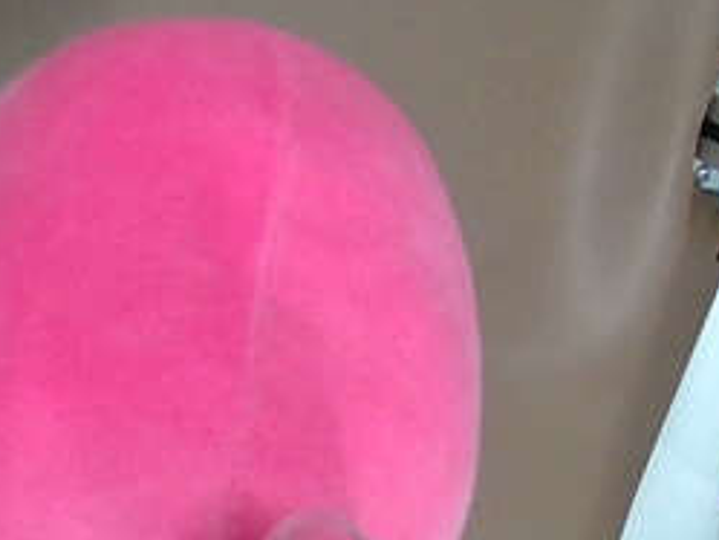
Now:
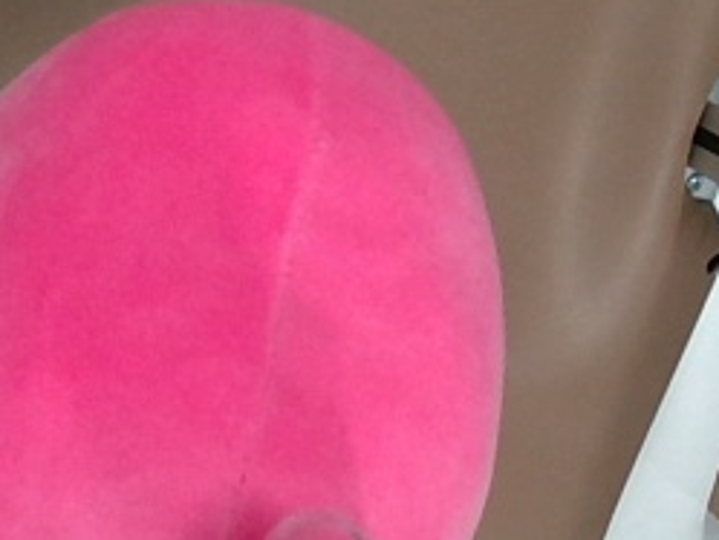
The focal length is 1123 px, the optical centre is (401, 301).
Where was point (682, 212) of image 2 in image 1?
[692, 203]
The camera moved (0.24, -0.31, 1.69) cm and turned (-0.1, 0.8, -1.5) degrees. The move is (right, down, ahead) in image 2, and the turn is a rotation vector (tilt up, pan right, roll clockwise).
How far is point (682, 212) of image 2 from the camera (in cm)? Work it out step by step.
In image 1: (692, 203)
Lens distortion: small
Without the rotation = (692, 203) rotated by (0.1, -0.8, 1.5) degrees = (678, 209)
Shift in x = 678 − 682 = -4 px, too small to triangulate
Estimated depth ≈ 67.5 cm
